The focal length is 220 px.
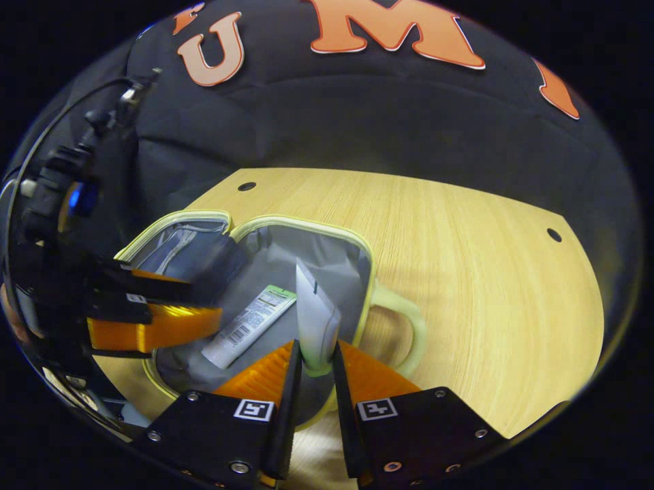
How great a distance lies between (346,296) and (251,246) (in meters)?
0.169

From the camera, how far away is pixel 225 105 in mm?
442

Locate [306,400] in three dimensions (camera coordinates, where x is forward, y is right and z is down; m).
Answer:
(0.160, -0.017, 0.172)

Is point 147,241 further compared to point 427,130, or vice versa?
point 427,130

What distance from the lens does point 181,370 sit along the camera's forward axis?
0.578 feet

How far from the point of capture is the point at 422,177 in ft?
1.643

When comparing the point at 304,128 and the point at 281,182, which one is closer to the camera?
the point at 304,128

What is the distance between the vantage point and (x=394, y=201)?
17.48 inches

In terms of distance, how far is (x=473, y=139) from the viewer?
13.72 inches

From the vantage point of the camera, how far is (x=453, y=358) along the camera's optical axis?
7.73 inches

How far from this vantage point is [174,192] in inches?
27.18

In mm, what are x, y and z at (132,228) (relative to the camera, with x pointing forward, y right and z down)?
(652, -828, -91)

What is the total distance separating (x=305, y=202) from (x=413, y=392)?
1.456 ft

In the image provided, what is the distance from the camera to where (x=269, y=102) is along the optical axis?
0.423 metres

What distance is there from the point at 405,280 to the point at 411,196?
0.254m

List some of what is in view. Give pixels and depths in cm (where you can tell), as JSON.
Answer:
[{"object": "handle", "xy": [419, 329]}, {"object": "small pale-yellow suitcase", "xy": [366, 272]}, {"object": "wooden table", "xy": [474, 272], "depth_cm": 28.7}]

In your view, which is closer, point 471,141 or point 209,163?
point 471,141

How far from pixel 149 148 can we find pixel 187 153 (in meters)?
0.187
